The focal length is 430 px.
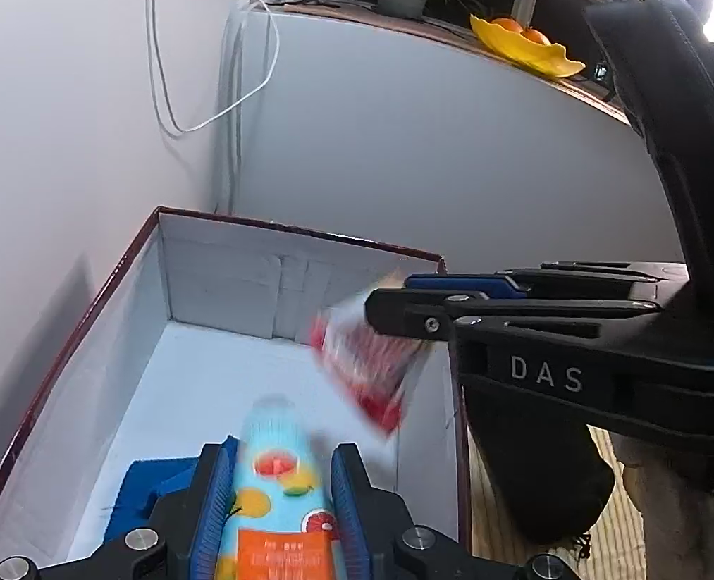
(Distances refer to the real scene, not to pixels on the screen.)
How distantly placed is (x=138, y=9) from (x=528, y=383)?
31.9 cm

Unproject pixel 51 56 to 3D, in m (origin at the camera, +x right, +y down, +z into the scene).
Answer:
(-0.142, -0.125, 0.153)

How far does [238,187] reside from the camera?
26.44 inches

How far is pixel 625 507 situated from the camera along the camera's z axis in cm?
27.2

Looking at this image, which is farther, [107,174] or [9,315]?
[107,174]

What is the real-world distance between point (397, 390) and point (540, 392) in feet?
0.268

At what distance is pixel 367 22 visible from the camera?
1.826 feet

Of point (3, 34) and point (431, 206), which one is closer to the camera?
point (3, 34)

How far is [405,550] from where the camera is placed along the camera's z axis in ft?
0.256

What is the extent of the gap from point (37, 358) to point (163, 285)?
0.366 ft

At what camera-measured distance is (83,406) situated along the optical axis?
185 mm

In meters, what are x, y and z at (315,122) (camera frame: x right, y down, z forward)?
(-0.054, -0.251, 0.613)

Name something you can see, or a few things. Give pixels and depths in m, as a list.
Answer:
- black cloth [536,476]: 0.251 m
- maroon-rimmed white box [300,237]: 0.265 m
- blue cloth [141,483]: 0.203 m
- light-blue hand cream tube [282,568]: 0.085 m
- yellow dish [526,48]: 0.563 m

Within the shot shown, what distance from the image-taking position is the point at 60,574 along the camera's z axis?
0.060 m

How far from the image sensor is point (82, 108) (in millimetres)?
198

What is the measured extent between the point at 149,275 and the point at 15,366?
0.357ft

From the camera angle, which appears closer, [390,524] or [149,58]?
[390,524]

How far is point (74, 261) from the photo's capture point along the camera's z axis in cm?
22.5
